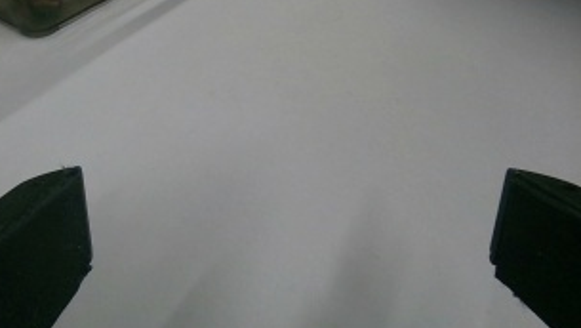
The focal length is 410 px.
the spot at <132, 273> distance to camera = 13.1 cm
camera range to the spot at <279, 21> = 24.5 cm
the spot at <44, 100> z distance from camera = 17.1 cm
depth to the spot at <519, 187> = 8.0 cm
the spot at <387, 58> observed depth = 24.1 cm
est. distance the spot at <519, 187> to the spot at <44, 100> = 17.8 cm
